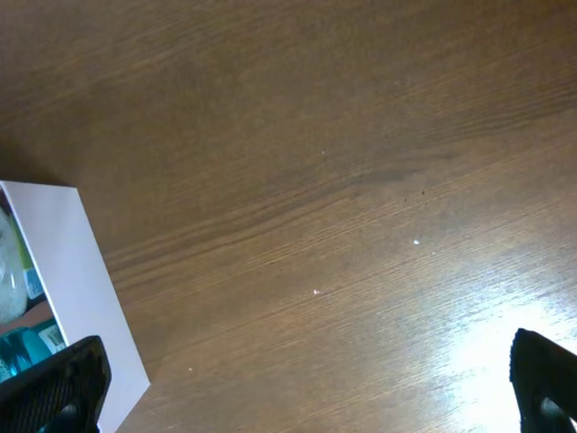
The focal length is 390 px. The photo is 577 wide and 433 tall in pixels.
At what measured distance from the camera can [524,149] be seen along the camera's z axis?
35.4 centimetres

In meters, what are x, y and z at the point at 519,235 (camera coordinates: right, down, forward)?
(0.215, 0.017, 0.356)

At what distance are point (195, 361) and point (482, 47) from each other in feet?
1.274

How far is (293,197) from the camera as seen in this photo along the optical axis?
0.352 metres

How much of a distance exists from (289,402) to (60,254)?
0.231 metres

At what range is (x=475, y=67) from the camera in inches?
13.85

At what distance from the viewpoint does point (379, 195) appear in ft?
1.159

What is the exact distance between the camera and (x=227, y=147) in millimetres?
350

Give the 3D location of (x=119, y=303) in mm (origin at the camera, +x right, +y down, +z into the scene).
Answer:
(-152, 78, 352)

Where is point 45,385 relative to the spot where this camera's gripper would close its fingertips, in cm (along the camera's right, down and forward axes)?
(-4.8, -0.2, -2.0)

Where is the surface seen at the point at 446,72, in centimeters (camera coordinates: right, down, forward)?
(14.4, -13.1, 35.2)

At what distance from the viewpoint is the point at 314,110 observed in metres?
0.350

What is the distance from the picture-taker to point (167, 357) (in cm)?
35.4

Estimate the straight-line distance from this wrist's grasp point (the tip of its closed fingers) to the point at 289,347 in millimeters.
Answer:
274

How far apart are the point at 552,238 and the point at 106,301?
15.88 inches

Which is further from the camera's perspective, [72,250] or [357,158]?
[357,158]

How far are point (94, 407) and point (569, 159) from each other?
41.6 cm

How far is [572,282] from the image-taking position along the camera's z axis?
14.11 inches

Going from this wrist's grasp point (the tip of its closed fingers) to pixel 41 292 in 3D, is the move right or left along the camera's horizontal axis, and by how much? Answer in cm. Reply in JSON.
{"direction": "left", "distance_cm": 16.9}

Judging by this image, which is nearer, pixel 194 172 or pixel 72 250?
pixel 72 250

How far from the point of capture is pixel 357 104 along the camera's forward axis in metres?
0.351

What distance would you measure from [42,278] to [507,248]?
0.379 m

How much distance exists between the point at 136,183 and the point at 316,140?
16.6 centimetres

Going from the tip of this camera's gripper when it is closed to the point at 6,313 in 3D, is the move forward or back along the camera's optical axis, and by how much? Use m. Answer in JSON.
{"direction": "forward", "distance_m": 0.155}
